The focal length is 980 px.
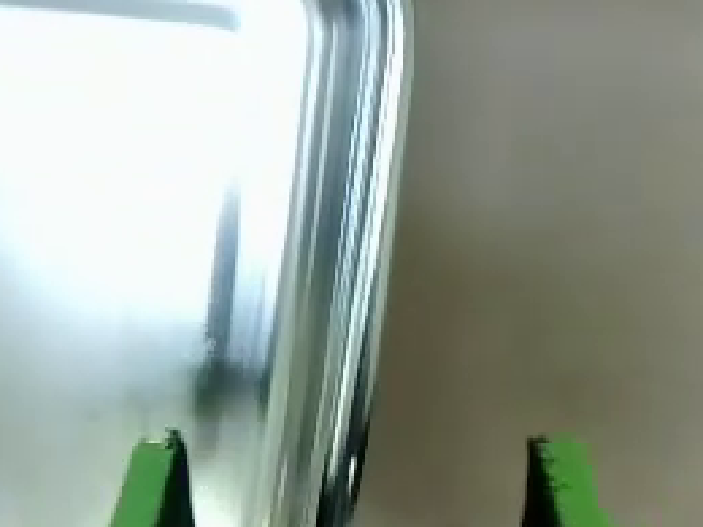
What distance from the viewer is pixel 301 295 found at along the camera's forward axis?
0.18 meters

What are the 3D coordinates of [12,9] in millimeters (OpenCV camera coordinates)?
(-62, -46, 168)

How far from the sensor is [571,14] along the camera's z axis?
6.78 inches

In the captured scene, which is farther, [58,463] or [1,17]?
[58,463]

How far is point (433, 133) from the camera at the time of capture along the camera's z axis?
0.18 metres

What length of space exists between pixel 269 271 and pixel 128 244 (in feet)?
0.09

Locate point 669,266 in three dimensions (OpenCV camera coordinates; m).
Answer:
(0.061, 0.001, 0.184)

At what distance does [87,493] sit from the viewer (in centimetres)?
19.2

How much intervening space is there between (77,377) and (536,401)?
0.09 metres

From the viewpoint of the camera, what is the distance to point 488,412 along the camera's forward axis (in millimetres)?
190

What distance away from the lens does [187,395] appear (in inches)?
7.38

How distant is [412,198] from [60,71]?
0.07 meters

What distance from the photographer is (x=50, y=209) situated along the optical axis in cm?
17.8

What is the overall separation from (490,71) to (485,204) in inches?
0.96

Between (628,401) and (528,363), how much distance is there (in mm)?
23

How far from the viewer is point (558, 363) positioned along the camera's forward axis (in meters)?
0.19

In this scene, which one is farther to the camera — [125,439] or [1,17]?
[125,439]

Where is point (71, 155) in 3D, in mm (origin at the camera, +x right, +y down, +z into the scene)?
(-52, -20, 176)

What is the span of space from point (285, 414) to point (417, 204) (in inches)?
1.87

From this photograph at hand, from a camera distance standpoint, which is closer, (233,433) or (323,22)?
(323,22)

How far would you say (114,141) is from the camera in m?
0.17
